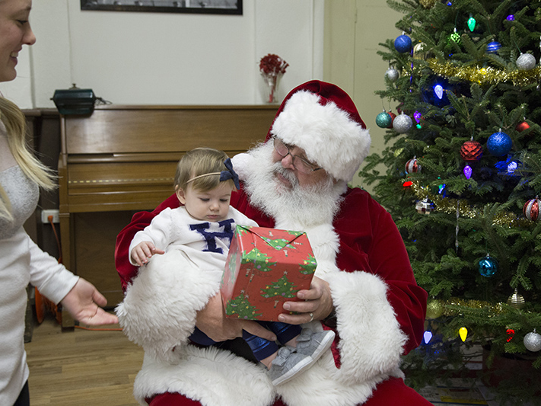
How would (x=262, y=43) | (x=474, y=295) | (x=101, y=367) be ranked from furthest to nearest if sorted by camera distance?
(x=262, y=43), (x=101, y=367), (x=474, y=295)

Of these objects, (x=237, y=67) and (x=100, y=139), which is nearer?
(x=100, y=139)

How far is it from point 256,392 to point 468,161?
1409 mm

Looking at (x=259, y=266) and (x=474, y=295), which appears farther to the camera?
(x=474, y=295)

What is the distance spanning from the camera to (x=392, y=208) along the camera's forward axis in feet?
8.52

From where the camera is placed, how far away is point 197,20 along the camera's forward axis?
4.09 metres

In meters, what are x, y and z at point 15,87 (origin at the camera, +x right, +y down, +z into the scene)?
(-1.86, -0.84, 3.55)

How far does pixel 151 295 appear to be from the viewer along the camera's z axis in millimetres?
1376

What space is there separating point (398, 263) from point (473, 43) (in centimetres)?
109

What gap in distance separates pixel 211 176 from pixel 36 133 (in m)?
2.65

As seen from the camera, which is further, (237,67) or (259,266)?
(237,67)

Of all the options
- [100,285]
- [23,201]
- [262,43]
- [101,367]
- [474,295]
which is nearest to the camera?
[23,201]

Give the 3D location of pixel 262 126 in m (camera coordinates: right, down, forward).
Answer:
(-0.06, -0.57, 3.58)

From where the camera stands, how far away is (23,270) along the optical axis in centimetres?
105

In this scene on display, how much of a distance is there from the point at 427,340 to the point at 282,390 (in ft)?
4.06

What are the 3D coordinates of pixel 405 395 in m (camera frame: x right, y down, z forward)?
(0.39, 0.56, 1.39)

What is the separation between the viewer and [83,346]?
302 centimetres

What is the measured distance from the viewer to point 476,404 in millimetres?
2384

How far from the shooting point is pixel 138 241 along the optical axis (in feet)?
4.40

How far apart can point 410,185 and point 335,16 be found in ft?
7.37

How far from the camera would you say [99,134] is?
3252 mm

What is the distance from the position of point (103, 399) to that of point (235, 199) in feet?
4.56

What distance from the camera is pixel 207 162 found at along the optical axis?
4.85ft
